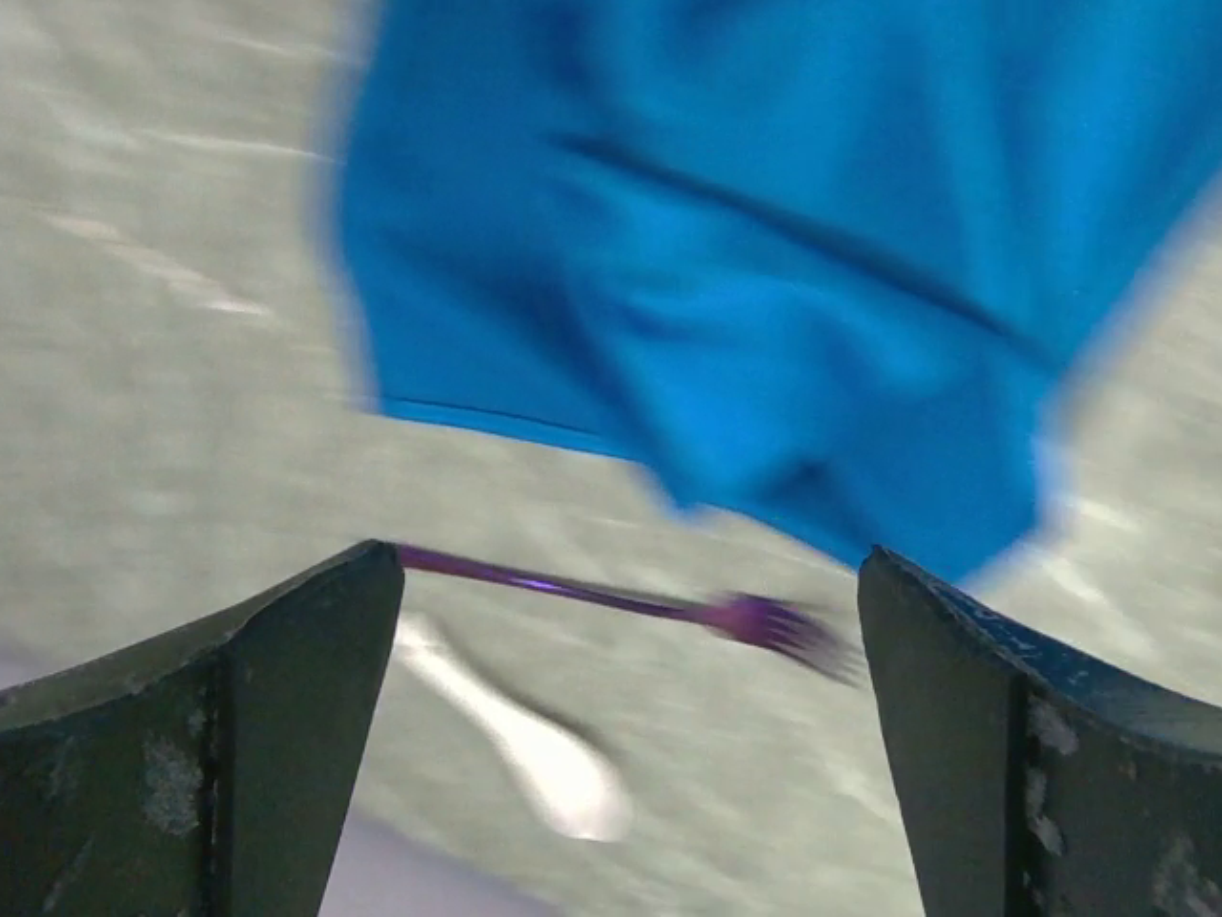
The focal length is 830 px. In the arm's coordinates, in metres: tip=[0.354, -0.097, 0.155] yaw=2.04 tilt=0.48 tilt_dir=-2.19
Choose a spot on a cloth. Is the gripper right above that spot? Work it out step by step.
Cloth: pixel (747, 234)
Where the gripper would land: (738, 343)
Error right in the image: about -0.001 m
Error up in the image: about 0.032 m
Image right, in the arm's axes = (cos(yaw), sin(yaw)) = (cos(2.04), sin(2.04)) = (-0.452, 0.892)
Image up, in the arm's axes = (-sin(yaw), cos(yaw)) = (-0.892, -0.452)
Move = error right * image right + error up * image up = -0.001 * (-0.452, 0.892) + 0.032 * (-0.892, -0.452) = (-0.028, -0.015) m
New position = tip + move = (0.354, -0.097) + (-0.028, -0.015) = (0.326, -0.112) m
Length of the move = sqrt((-0.028)^2 + (-0.015)^2) = 0.032 m
Lined up (within 0.02 m)? 0.032 >= 0.02, so no
